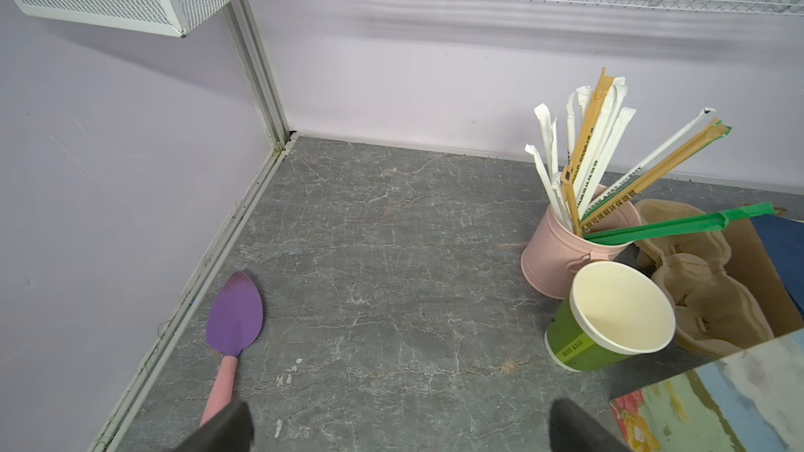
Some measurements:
Q1. Sweeping left in the camera image, does the gripper travel away from or toward the purple spatula @ [234, 322]?
A1. Toward.

Q2. If the robot grabbed at the view's centre and missed the purple spatula @ [234, 322], which way should the next attempt move, right or left?
A2. Left.

Q3. Seen from the wrist camera, if a straight sideways move brings the gripper against the green paper cup @ [613, 321], which side of the green paper cup @ [613, 321], left or right, stays untouched?
A3. Right.

Q4. Where, right or left, would the pink cup @ [557, 253] be in a left-right mirrored copy of the picture?
A4. Left.

Q5. Reading the photo row by row from the bottom, which of the pink cup @ [557, 253] or the green paper cup @ [613, 321] would you reach first?
A5. The green paper cup.

